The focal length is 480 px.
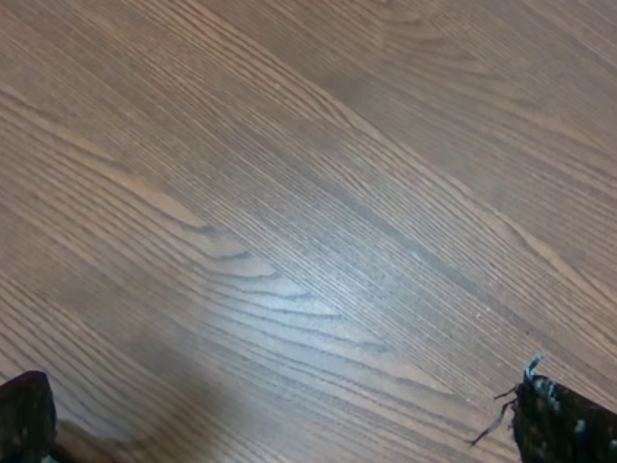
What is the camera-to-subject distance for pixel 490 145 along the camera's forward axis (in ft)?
1.503

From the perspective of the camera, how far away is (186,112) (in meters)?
0.406

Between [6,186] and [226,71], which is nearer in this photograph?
[6,186]

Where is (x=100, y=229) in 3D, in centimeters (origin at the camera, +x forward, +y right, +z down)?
(37.6, -16.8, -0.2)

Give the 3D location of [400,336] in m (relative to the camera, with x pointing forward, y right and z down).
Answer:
(0.410, 0.078, 0.089)

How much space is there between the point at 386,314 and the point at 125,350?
0.215 metres

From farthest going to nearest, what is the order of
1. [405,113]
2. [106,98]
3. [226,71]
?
1. [405,113]
2. [226,71]
3. [106,98]

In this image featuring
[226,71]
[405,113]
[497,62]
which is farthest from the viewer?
[497,62]

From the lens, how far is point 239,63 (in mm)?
423

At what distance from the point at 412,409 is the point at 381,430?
0.103 ft

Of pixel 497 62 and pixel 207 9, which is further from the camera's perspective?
pixel 497 62

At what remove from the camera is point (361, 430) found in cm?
39.1

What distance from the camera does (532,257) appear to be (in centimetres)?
44.7

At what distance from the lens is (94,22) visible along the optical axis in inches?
15.89

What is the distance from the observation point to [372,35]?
454 millimetres

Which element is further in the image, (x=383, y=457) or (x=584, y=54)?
(x=584, y=54)

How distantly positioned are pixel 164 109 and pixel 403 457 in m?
0.354

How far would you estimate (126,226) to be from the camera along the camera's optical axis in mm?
380

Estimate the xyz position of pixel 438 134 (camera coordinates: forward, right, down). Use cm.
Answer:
(45.0, 12.1, -9.1)

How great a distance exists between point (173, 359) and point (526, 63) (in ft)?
1.430

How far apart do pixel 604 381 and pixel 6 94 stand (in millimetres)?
576

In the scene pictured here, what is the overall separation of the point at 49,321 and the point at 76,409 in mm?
70

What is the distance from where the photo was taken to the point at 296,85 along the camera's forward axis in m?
0.430
